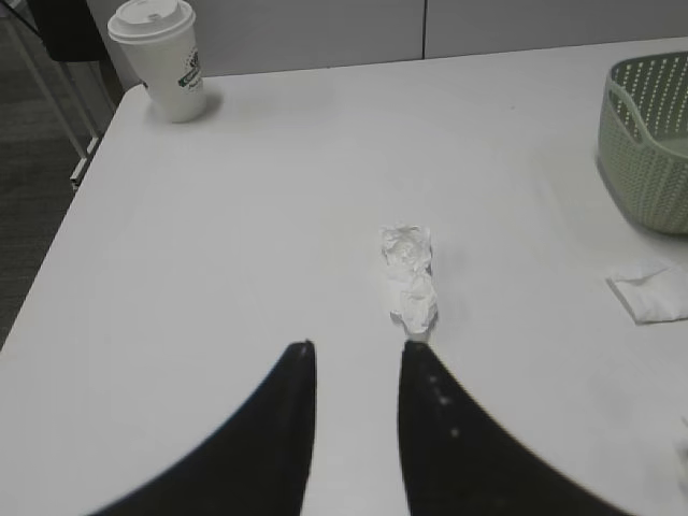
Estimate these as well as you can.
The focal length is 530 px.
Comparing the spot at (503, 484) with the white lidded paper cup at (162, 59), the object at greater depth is the white lidded paper cup at (162, 59).
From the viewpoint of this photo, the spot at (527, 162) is 55 centimetres away.
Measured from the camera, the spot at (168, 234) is 51 centimetres away.
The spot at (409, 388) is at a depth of 10 centimetres.
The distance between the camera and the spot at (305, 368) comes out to 10 centimetres.
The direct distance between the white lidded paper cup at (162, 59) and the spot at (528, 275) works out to 44 centimetres.
